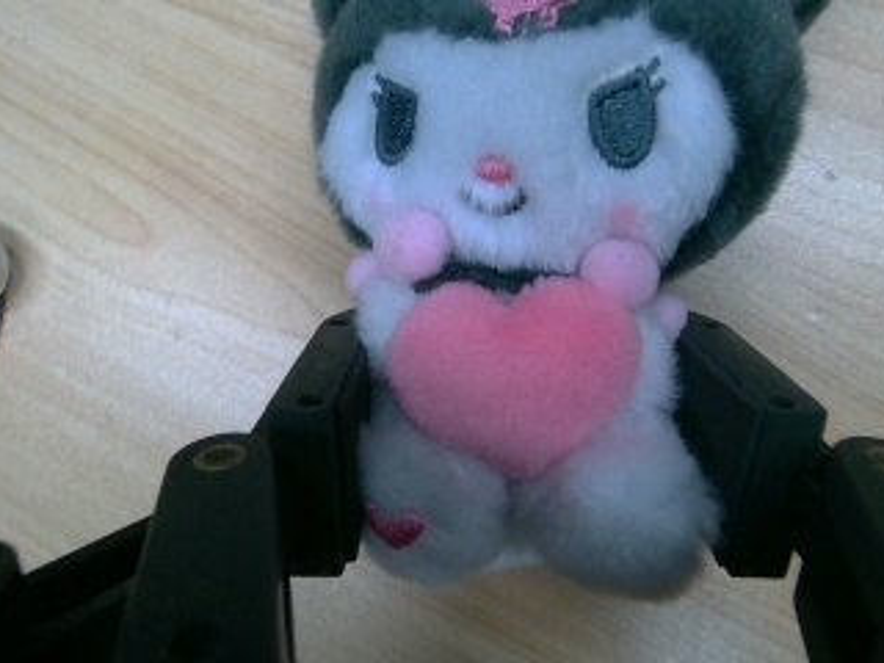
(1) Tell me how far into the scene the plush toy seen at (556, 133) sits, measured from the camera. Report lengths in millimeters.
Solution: 73 mm
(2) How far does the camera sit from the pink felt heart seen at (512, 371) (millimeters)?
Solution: 72 mm
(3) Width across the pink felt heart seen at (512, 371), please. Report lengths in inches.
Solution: 1.1 in
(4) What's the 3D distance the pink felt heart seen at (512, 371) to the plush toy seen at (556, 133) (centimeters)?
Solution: 2.9 cm
